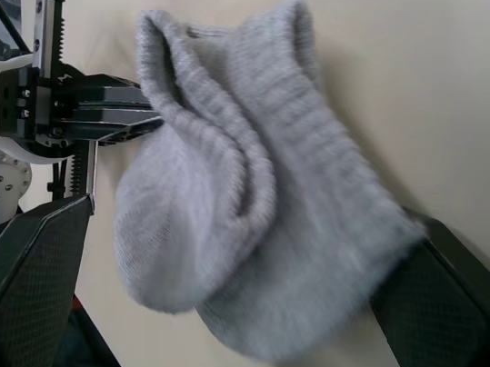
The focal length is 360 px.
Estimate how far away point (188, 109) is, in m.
0.096
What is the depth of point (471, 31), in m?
0.076
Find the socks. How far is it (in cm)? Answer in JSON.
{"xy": [227, 216], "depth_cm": 7.8}
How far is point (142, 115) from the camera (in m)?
0.155
